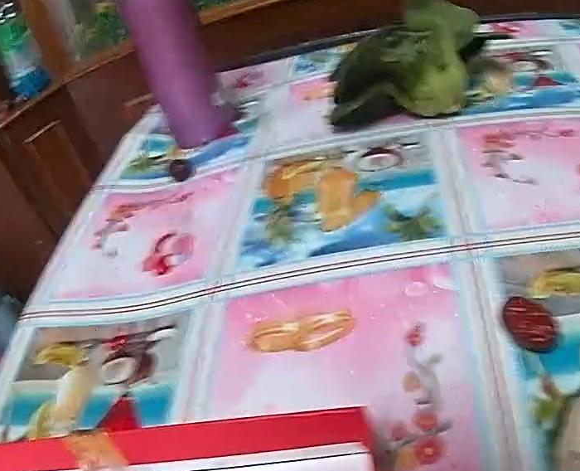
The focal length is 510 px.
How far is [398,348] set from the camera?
22.0 cm

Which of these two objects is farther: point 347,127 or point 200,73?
point 200,73

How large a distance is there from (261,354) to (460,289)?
0.10 meters

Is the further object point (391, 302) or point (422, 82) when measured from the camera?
point (422, 82)

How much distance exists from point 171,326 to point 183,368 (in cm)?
3.6

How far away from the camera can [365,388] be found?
209 mm

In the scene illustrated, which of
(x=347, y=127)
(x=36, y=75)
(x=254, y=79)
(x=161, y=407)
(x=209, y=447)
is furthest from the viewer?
(x=36, y=75)

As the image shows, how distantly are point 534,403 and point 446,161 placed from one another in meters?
0.19

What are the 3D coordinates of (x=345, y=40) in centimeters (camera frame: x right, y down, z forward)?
(5.5, -23.8, 58.7)

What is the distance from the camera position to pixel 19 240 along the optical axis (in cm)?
139.6

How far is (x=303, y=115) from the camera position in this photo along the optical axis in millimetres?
446

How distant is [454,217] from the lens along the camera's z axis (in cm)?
28.0

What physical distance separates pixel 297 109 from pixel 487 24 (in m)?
0.24

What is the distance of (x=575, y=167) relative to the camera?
28.9 centimetres

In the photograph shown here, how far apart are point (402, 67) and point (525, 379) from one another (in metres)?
0.24

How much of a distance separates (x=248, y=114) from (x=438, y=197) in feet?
0.82

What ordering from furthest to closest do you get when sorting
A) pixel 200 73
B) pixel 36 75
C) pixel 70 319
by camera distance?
pixel 36 75 > pixel 200 73 > pixel 70 319

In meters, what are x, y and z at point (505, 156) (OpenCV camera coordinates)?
(0.139, -0.058, 0.317)

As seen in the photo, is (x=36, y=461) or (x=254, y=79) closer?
(x=36, y=461)

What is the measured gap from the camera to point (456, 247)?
0.26 m

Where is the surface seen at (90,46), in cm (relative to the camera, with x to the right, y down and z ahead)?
(-56.3, -53.5, 126.6)

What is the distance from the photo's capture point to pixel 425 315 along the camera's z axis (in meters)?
0.23

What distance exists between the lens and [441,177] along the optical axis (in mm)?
316
